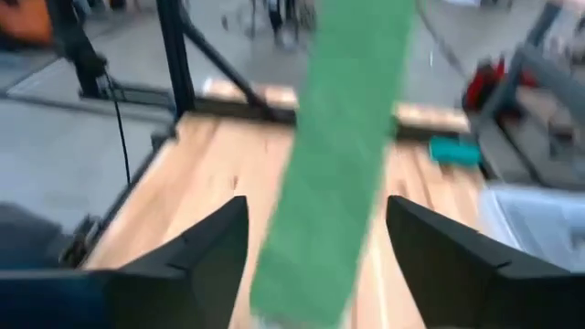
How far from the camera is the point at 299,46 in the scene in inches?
124.50

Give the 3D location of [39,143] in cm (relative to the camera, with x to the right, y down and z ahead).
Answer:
(-149.5, -11.4, 173.7)

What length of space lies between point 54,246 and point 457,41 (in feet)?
14.114

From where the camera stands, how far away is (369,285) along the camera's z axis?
0.456 metres

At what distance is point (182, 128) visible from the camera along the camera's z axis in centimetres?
71.1

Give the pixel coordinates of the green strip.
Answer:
(338, 155)

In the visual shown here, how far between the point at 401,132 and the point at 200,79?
7.049 feet

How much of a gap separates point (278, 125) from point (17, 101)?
2.269 m

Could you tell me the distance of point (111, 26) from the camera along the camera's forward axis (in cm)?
311.7

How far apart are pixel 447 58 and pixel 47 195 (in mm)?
3632

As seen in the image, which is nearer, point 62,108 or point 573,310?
point 573,310

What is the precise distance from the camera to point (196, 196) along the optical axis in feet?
1.828

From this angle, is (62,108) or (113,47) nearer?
(62,108)

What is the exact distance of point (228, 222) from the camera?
8.1 cm

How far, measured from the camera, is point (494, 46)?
3.583 meters

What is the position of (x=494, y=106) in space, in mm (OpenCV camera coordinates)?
(1395, -390, 2013)

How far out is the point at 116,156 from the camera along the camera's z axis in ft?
5.627

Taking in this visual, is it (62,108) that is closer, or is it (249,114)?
(249,114)
